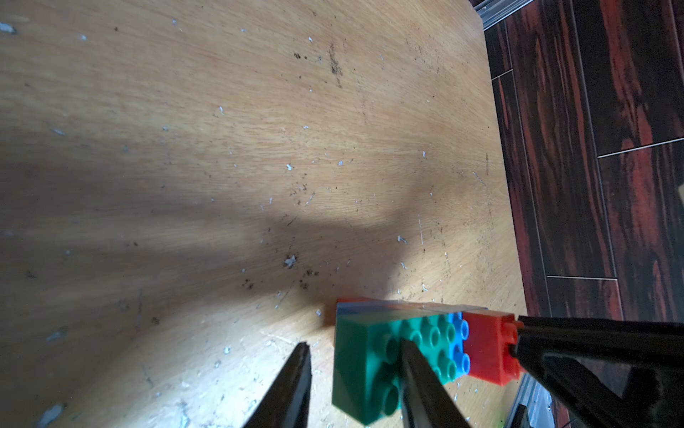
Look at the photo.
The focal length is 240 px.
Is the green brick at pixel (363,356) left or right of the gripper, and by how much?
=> 0.4 cm to the right
